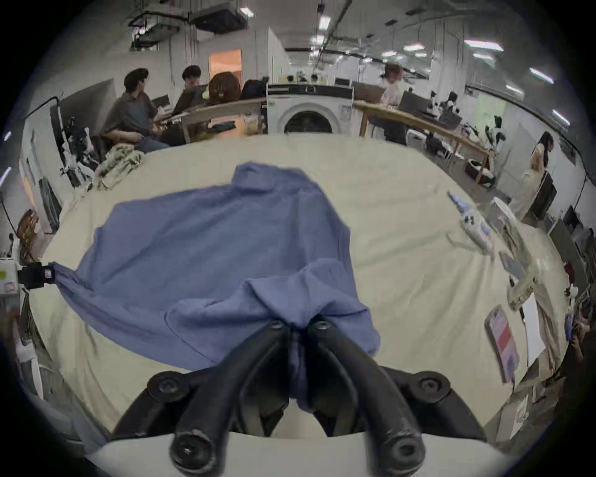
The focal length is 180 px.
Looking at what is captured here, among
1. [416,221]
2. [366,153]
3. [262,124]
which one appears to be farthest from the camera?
[262,124]

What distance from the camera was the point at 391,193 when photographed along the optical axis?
40.7cm

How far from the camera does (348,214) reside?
0.344 metres

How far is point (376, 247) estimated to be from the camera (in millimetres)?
288

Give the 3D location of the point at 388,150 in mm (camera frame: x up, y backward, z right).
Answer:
(399, -666, 410)

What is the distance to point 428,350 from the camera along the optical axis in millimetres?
168

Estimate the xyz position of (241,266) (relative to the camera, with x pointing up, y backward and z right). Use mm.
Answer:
(-43, -254, -85)

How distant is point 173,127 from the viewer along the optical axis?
3.855 feet

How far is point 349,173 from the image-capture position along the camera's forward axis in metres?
0.463

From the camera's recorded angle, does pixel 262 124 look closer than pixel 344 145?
No

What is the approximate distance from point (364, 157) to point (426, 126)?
0.963 metres

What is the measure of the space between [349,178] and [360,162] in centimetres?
13.6

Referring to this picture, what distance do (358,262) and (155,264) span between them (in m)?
0.351

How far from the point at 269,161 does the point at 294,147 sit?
0.159 m

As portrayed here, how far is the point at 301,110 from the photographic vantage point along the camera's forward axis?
0.989 m

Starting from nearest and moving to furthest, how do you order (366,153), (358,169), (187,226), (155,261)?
(155,261)
(187,226)
(358,169)
(366,153)

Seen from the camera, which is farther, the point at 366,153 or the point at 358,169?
the point at 366,153

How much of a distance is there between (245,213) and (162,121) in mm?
1478

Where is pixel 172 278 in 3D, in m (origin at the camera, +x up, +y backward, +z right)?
(-0.064, -0.232, -0.201)

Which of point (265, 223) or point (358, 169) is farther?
point (358, 169)

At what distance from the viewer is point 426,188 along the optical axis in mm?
452

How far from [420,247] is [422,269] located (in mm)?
53

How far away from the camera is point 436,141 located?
7.971ft
